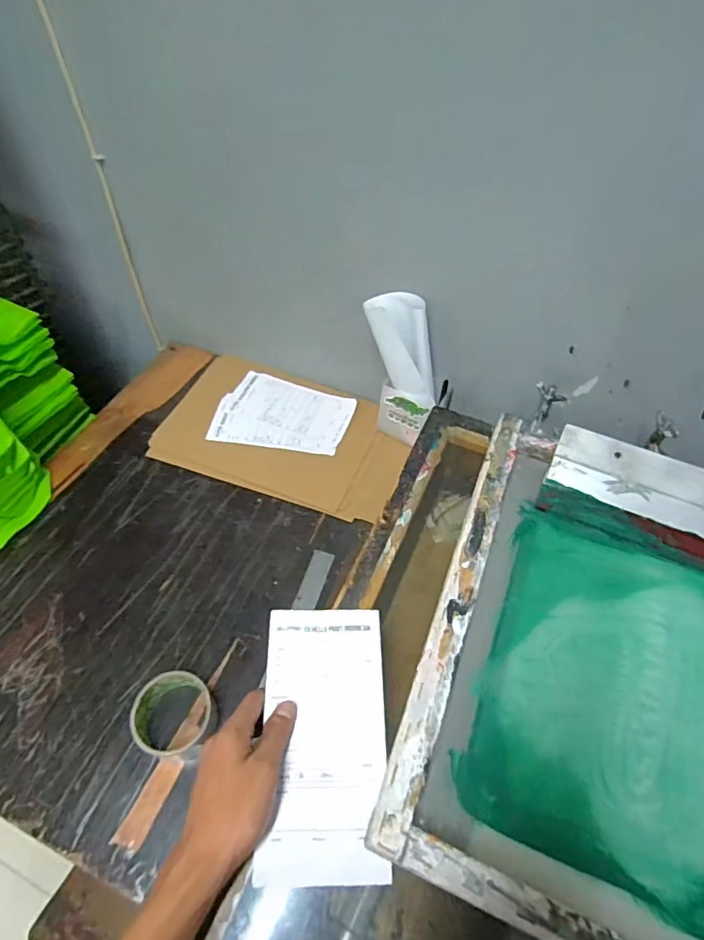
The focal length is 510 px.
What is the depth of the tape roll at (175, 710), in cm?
58.3
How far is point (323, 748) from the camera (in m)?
0.45
